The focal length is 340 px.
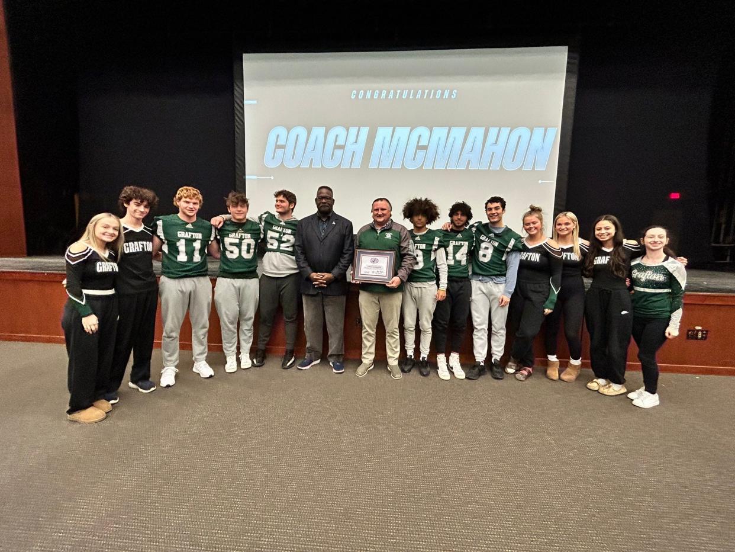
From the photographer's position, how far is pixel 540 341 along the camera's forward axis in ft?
10.6

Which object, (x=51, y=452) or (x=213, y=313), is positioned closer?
(x=51, y=452)

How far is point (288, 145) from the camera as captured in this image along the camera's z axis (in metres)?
4.29

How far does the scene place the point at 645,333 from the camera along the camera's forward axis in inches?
98.4

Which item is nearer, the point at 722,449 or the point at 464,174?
the point at 722,449

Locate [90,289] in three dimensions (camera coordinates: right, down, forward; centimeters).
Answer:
(-170, 9, 209)

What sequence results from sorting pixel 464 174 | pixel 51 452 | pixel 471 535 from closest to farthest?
pixel 471 535 → pixel 51 452 → pixel 464 174

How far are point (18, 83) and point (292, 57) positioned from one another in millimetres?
3345

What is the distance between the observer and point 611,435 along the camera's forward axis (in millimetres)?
2154

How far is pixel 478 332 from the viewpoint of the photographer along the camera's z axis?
301 centimetres

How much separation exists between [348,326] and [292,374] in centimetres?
70

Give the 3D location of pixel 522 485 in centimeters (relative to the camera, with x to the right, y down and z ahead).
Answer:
(77, 104, 170)

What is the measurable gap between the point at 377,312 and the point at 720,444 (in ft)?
7.78

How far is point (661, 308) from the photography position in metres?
2.44

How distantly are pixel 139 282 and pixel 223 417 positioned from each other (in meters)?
1.11

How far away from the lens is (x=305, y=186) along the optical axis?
4.35 meters

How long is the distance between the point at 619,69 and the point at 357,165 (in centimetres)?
327

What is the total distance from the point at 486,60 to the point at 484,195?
1538mm

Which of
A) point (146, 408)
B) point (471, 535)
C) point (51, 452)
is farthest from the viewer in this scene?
point (146, 408)

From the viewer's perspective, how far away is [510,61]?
3.94 m

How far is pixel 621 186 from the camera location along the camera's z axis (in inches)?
165

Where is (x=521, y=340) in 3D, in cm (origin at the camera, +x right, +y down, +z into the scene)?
(133, 55, 295)

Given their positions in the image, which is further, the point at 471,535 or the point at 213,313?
the point at 213,313
